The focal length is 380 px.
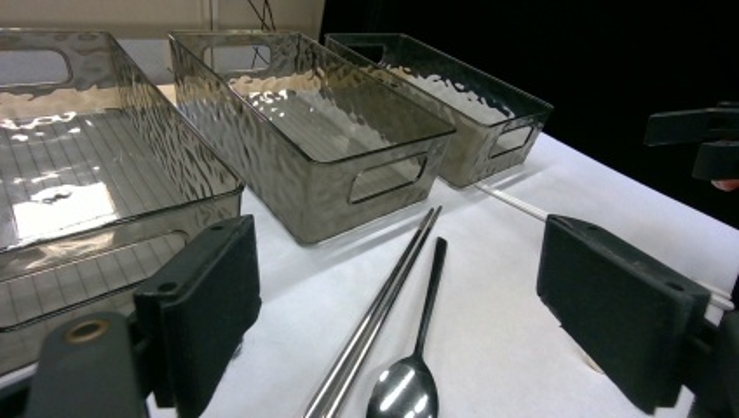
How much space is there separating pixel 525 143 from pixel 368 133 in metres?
0.19

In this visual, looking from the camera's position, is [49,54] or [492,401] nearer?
[492,401]

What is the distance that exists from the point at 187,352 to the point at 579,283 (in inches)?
3.10

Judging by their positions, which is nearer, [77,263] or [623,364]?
[623,364]

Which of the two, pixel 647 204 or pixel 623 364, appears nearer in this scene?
pixel 623 364

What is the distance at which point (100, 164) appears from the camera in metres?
0.31

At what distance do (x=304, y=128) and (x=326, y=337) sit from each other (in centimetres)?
26.5

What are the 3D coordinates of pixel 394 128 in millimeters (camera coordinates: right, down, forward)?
(26, -83, 384)

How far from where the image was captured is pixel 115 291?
189mm

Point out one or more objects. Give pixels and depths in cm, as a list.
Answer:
- chopsticks (384, 295): 26.6 cm
- spoon (410, 384): 21.0 cm

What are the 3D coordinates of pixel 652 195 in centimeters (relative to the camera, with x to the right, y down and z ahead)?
(37.1, -1.8, 49.1)

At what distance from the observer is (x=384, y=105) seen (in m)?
0.39

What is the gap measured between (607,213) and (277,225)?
369mm

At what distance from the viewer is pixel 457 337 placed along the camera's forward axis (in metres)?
0.25

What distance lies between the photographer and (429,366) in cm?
23.1

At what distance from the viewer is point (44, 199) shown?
0.27 metres

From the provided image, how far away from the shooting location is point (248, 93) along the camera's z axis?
0.46 metres

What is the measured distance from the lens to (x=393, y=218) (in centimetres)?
33.7
